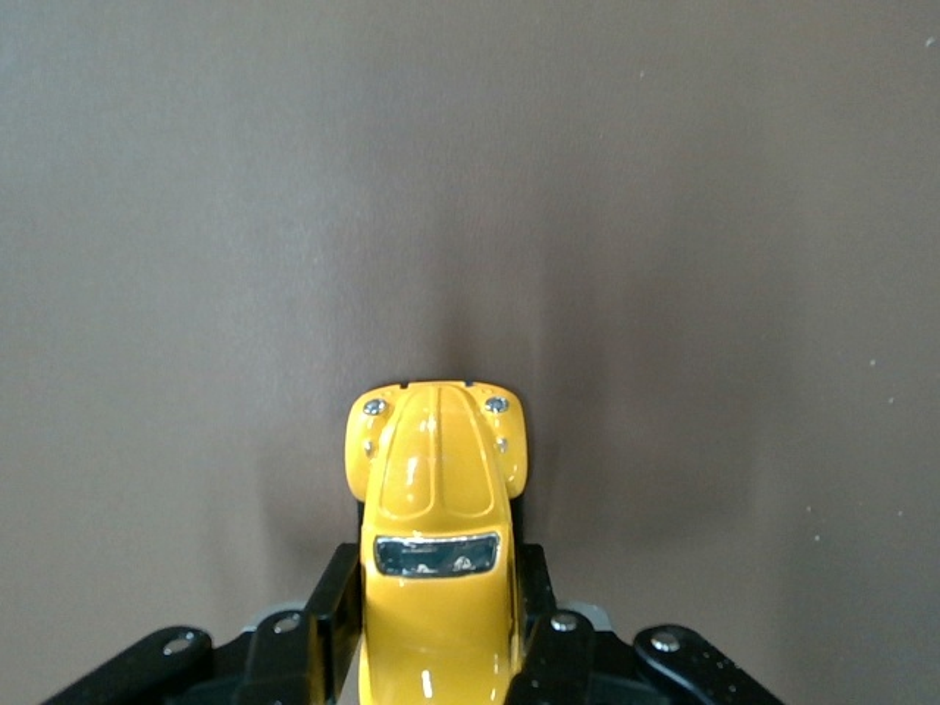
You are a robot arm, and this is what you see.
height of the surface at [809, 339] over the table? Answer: roughly 0.000 metres
